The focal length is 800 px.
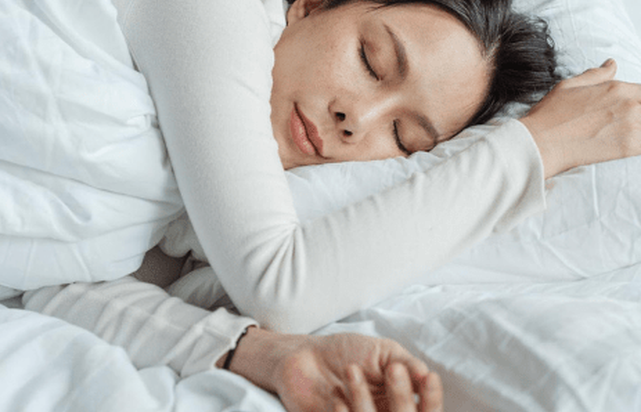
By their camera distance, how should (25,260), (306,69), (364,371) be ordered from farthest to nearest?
1. (306,69)
2. (25,260)
3. (364,371)

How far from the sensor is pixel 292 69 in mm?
1033

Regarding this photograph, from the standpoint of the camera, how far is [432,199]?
86 cm

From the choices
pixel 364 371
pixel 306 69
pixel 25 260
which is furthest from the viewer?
pixel 306 69

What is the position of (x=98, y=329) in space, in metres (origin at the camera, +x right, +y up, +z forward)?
(-0.24, -0.14, 0.86)

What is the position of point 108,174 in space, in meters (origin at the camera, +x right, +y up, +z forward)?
(-0.22, 0.03, 0.83)

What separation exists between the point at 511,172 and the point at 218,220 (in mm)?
327

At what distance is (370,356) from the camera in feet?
2.33

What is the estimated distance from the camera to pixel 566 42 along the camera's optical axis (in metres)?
1.33

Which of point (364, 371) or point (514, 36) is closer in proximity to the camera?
point (364, 371)

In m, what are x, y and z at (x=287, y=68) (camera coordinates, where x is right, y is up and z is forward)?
(-0.04, 0.18, 1.04)

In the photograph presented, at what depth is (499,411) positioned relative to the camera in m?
0.67

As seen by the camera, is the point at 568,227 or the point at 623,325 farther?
the point at 568,227

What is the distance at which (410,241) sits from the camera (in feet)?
2.75

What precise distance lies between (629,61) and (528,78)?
248mm

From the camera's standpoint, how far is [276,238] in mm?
808

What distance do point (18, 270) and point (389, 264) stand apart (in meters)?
0.41

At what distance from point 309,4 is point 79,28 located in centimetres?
42

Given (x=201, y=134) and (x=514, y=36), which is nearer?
(x=201, y=134)

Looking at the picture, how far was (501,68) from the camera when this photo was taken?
117 centimetres

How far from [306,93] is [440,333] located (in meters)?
0.38

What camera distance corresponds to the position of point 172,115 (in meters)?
0.85

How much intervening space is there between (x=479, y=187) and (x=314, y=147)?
0.25 meters
